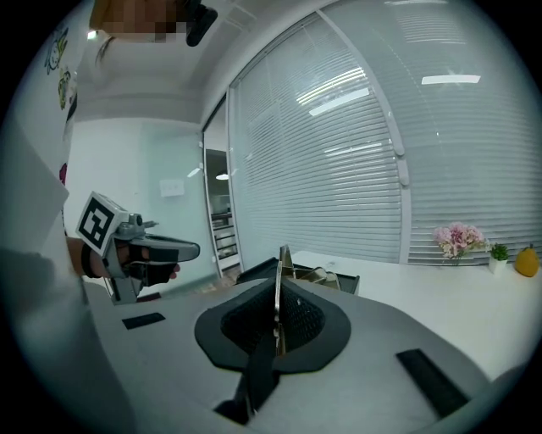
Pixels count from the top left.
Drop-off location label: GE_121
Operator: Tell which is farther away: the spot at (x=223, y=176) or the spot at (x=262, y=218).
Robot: The spot at (x=223, y=176).
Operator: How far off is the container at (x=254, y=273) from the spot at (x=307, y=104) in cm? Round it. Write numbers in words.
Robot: Seventy-six centimetres.
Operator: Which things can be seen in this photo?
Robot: A white table, pink flowers, a small potted plant, a yellow ornament, window blinds, a dark tray and a hand-held gripper with a square marker are in view.
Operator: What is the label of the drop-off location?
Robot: GE_121
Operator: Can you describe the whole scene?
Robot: A wide fisheye camera looks past gripper parts toward a white table in a room with blinds behind glass. A person on the left holds a device bearing a black-and-white square marker. Pink flowers, a little green plant and a yellow ornament sit on the right.
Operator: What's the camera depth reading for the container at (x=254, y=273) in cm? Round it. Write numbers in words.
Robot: Thirty-one centimetres.
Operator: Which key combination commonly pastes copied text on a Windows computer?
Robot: Ctrl+V
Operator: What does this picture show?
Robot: It shows a fisheye view from a gripper over a white table in a bright room, with another gripper held by a person on the left.
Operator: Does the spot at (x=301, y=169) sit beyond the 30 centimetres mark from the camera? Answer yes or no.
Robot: Yes.
